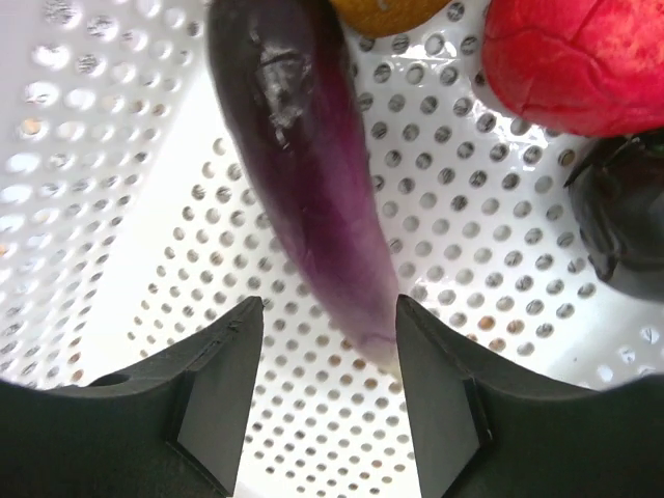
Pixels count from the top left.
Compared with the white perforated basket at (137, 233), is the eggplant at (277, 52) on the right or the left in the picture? right
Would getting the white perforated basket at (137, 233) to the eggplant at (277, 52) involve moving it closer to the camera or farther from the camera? closer
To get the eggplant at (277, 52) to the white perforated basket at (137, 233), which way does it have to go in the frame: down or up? down
